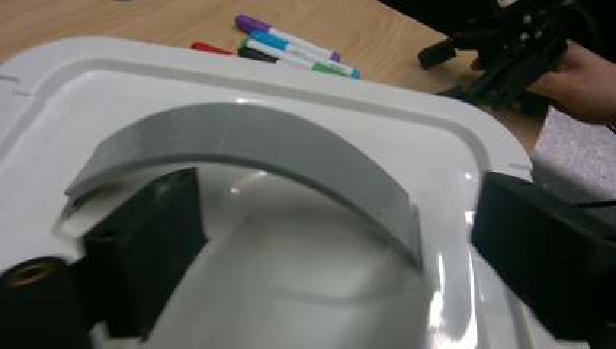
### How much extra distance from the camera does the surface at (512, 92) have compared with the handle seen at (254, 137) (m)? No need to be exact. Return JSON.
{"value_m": 0.20}

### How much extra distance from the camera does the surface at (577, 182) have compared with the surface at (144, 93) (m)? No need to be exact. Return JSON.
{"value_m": 1.01}

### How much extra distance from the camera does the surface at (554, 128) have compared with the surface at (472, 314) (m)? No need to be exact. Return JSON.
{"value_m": 1.19}

